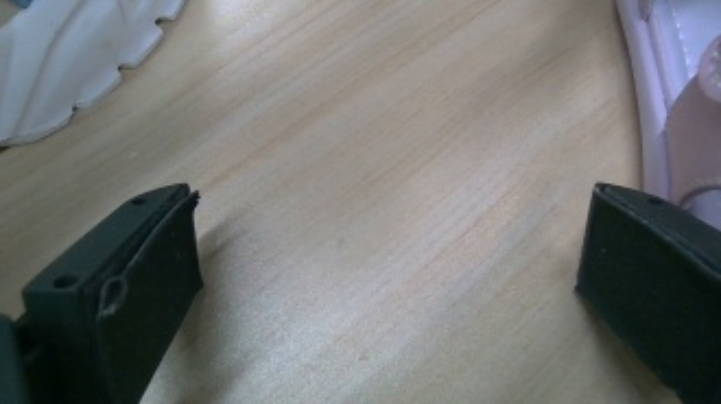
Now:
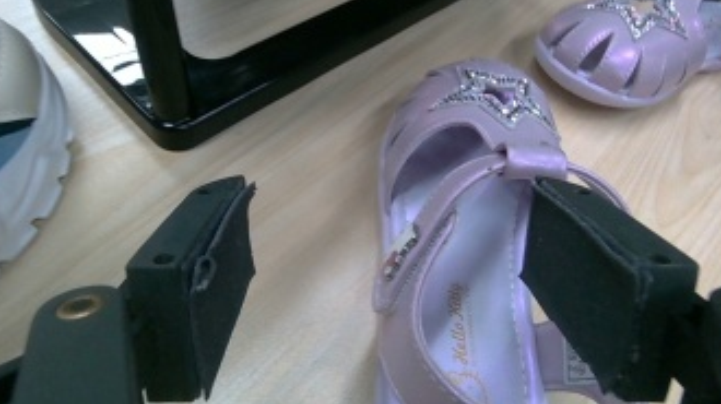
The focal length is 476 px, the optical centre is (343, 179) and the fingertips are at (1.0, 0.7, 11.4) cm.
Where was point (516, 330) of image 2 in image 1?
out of view
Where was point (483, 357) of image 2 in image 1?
out of view
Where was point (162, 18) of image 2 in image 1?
out of view
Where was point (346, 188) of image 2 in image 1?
out of view
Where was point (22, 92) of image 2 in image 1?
out of view
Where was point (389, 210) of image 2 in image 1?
[649, 14]
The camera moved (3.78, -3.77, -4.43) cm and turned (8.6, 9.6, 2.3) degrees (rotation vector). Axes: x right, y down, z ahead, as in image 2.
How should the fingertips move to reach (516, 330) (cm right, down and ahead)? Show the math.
Same point in image 1: out of view, so can't triangulate
Estimated depth ≈ 14.4 cm
Right of the camera = (x - centre x) · depth / focal length = (516 - 343) · 14.4 / 476 = 5.2 cm
Down from the camera = (y - centre y) · depth / focal length = (330 - 179) · 14.4 / 476 = 4.6 cm
Offset = (right, down, depth) - fingertips = (5.2, 4.6, 14.4) - (1.0, 0.7, 11.4) = (4.2, 3.9, 3.0) cm
If I closed now, would that point be between the fingertips? no
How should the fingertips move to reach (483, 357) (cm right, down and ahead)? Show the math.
Same point in image 1: out of view, so can't triangulate
Estimated depth ≈ 13.9 cm
Right of the camera = (x - centre x) · depth / focal length = (483 - 343) · 13.9 / 476 = 4.1 cm
Down from the camera = (y - centre y) · depth / focal length = (357 - 179) · 13.9 / 476 = 5.2 cm
Offset = (right, down, depth) - fingertips = (4.1, 5.2, 13.9) - (1.0, 0.7, 11.4) = (3.1, 4.5, 2.5) cm
If I closed now, would that point be between the fingertips? no
